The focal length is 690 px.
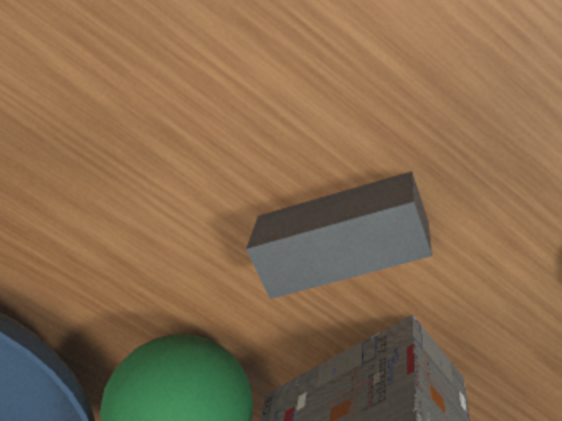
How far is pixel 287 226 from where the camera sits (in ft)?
0.935

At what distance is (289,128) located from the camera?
286mm

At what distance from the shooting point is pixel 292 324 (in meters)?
0.331

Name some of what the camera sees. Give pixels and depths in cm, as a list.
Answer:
- block [340, 236]: 27.2 cm
- ball [176, 410]: 28.8 cm

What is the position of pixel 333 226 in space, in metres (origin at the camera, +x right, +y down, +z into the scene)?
(0.021, 0.006, 0.271)

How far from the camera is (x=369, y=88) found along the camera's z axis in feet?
0.896

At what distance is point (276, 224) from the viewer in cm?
29.1

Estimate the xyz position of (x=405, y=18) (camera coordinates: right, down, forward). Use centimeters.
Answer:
(4.7, -7.2, 25.9)

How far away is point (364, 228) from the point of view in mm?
269

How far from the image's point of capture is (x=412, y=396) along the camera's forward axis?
27.1cm

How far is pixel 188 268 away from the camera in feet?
1.064

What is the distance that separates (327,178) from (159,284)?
97 millimetres
